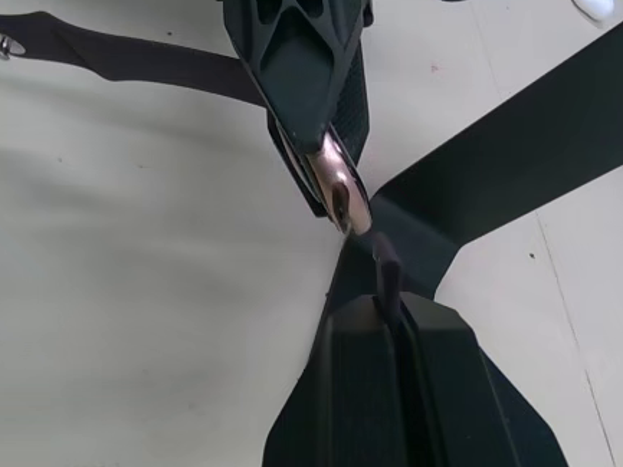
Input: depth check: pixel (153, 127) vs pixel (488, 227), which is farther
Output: pixel (488, 227)
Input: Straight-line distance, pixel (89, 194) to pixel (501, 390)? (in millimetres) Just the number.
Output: 185
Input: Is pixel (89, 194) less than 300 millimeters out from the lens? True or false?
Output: True.
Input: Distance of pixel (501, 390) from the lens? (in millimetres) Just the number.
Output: 69
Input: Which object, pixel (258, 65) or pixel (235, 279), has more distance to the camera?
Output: pixel (235, 279)
